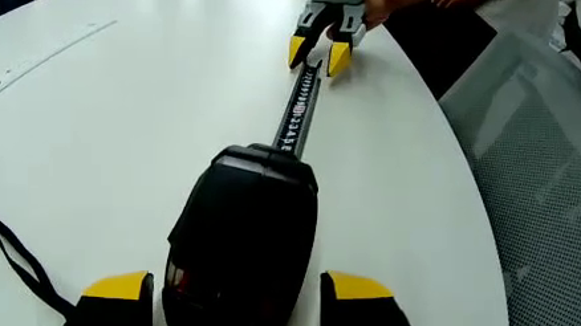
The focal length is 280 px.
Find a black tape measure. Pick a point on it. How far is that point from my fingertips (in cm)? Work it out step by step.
Where the fingertips would meet: at (258, 278), depth: about 11.6 cm
Black tape measure: at (242, 236), depth: about 7.6 cm
Forward = object depth - fingertip depth = 7.6 - 11.6 = -4.0 cm
Right of the fingertips: about -0.6 cm
Down from the fingertips: about -3.4 cm
Straight-line distance = sqrt(forward^2 + right^2 + down^2) = sqrt((-4.0)^2 + (-0.6)^2 + (-3.4)^2) = 5.3 cm
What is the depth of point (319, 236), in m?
0.169
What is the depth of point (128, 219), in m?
0.160
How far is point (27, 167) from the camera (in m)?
0.173
